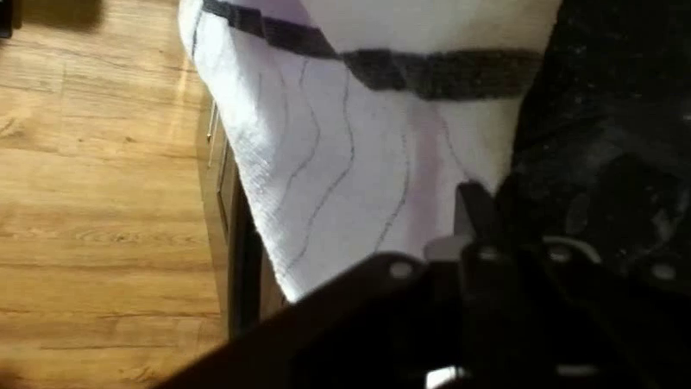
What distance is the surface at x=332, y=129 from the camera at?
20.0 cm
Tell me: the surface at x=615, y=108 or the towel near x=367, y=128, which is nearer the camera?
The towel near x=367, y=128
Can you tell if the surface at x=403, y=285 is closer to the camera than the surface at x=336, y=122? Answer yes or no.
Yes
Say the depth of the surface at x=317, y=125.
20.4 cm
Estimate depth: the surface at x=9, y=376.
139.6 cm
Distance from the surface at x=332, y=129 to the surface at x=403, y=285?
9.3 cm
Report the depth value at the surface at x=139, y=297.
141.2 cm
